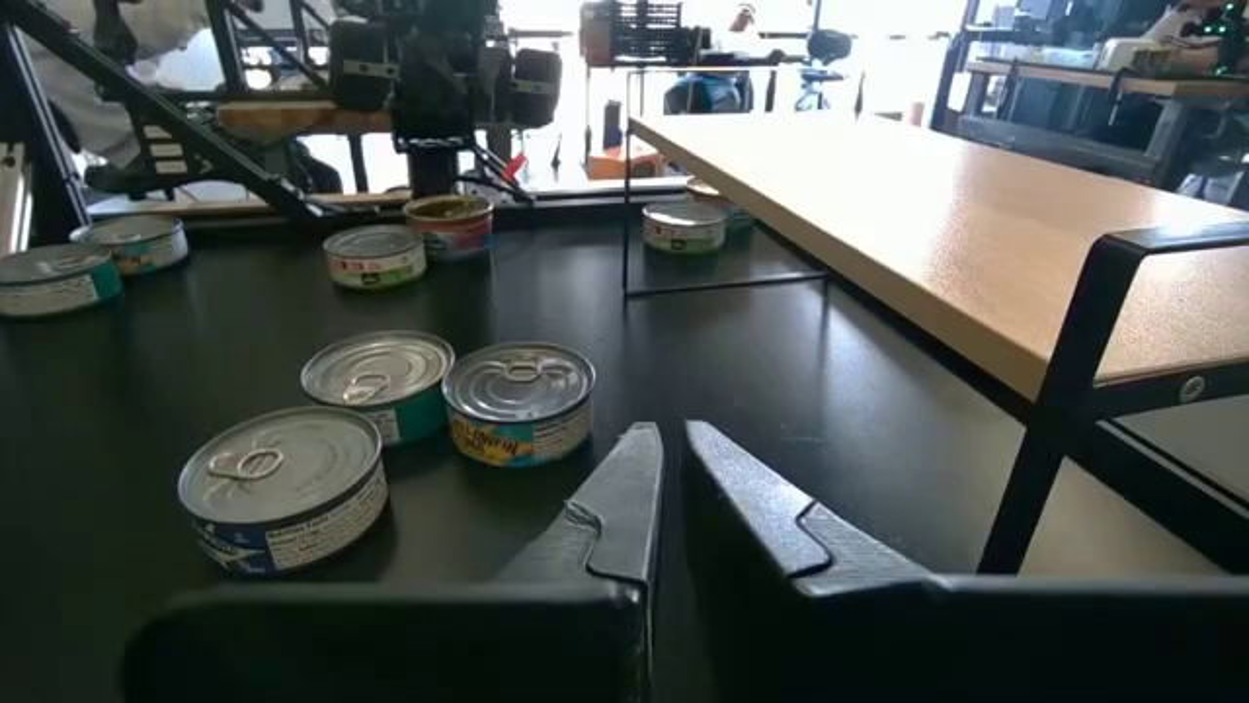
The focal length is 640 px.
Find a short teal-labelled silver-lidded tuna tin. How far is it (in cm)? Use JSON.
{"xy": [375, 373], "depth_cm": 35.7}
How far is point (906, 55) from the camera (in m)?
3.203
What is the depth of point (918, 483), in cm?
32.6
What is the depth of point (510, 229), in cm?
71.7
